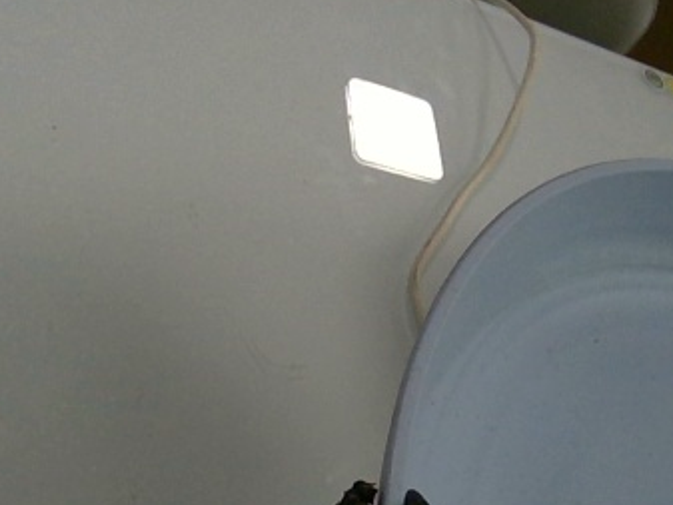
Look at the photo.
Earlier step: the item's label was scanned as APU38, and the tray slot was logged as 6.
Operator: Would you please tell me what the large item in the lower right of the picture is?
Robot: A blue-grey plate
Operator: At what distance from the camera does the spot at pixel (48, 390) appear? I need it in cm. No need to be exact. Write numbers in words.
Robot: thirty-six centimetres
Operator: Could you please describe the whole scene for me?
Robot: A pale grey-white surface has a large blue-grey plate on it, partly cut off at the lower right. A pale cord runs down from the top edge toward the plate, and a bright white square with rounded corners is to the left of the cord. Two small dark tips show at the bottom edge, by the plate's rim.
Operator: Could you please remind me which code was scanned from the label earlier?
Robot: The label was scanned as APU38.
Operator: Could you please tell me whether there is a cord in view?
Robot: Yes, there is.
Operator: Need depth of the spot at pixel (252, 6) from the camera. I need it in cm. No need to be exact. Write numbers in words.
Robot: fifty-nine centimetres
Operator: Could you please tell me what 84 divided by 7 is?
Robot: 12
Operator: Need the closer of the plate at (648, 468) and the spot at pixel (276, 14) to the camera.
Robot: the plate at (648, 468)
